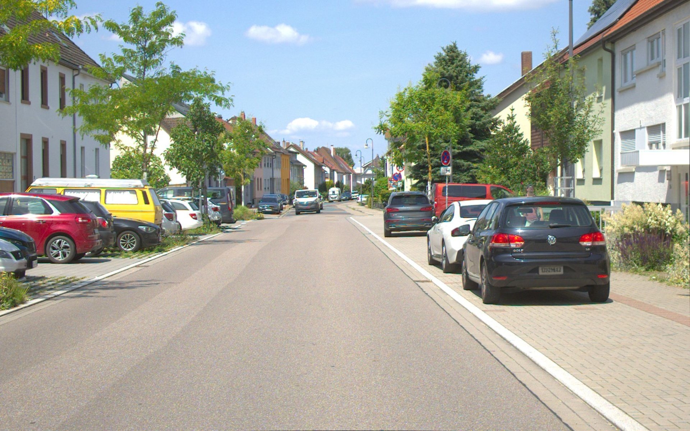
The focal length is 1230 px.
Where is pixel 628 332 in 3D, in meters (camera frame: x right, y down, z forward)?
(3.14, 1.32, 13.53)

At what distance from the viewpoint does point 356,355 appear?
38.4 ft

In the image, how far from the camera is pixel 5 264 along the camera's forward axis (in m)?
19.1

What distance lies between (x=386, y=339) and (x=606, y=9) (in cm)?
6756

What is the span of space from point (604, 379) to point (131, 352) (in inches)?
182

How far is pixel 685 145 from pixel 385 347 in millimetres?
24311

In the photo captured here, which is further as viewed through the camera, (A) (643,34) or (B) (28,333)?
(A) (643,34)

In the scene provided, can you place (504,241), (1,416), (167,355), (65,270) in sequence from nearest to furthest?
(1,416), (167,355), (504,241), (65,270)

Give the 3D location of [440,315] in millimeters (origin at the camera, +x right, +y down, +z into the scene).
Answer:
(1240, 1324, 15637)

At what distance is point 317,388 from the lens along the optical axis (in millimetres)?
9690

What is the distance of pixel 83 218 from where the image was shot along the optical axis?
2832 cm

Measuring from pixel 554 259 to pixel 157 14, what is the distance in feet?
79.1

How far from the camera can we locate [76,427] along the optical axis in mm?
8194

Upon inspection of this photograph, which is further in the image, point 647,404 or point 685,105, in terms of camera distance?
point 685,105

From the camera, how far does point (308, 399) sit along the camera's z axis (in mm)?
9212

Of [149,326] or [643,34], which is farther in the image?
[643,34]

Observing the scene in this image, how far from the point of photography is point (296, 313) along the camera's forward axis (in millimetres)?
15894

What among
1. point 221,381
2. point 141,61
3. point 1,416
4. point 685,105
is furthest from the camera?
point 141,61

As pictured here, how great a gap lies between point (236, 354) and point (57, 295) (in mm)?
8423

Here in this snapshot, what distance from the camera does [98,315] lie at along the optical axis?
16086mm

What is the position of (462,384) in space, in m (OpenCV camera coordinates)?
(0.98, 1.41, 10.11)

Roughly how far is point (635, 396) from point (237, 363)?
3.68 metres

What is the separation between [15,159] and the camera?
47.2 metres
